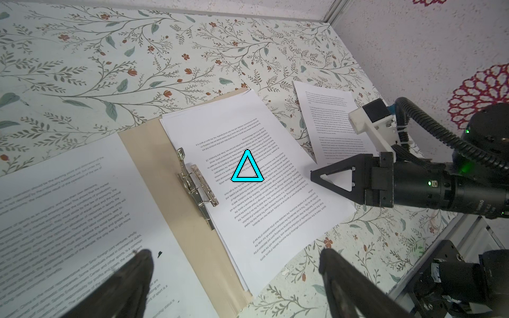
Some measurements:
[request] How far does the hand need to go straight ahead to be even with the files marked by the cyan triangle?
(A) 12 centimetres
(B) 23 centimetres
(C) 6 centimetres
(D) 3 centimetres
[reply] B
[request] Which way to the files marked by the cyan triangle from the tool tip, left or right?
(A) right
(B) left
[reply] A
